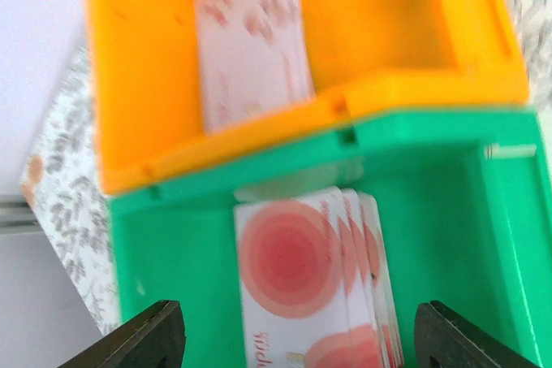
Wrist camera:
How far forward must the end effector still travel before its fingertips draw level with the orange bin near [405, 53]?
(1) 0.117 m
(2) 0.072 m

(1)

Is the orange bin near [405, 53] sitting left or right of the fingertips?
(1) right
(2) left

(1)

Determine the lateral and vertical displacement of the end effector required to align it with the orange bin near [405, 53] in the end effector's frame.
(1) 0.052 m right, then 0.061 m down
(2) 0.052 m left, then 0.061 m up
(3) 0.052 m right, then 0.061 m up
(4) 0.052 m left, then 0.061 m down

(3)

